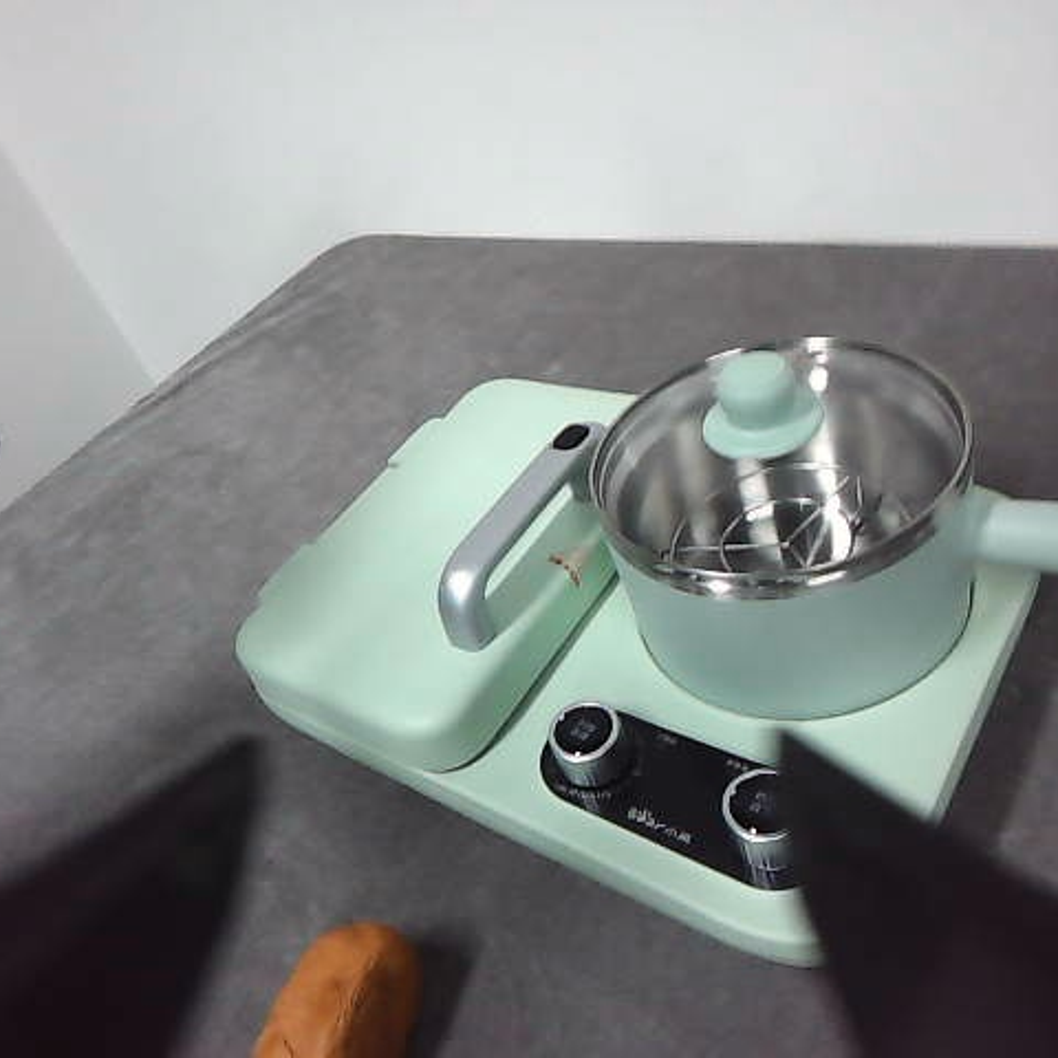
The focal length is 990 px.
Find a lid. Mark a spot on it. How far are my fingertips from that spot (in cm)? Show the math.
Where the fingertips would meet: at (519, 764), depth ~ 12.3 cm
Lid: at (794, 463), depth ~ 42.3 cm
Forward = object depth - fingertip depth = 42.3 - 12.3 = 30.0 cm
Right of the fingertips ~ 11.9 cm
Down from the fingertips ~ -5.6 cm
Total distance = sqrt(forward**2 + right**2 + down**2) = sqrt(30.0**2 + 11.9**2 + (-5.6)**2) = 32.8 cm
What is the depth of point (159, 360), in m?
1.632
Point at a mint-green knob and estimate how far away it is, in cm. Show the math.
Position in the image: (765, 413)
Opposite edges: (715, 405), (821, 405)
Apparent size = 821 - 715 = 106 px
Actual size ~ 4.4 cm
Depth = focal length * actual size / apparent size = 990 * 4.4 / 106 = 41.1 cm
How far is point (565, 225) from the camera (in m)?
0.969
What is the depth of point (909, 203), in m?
0.762
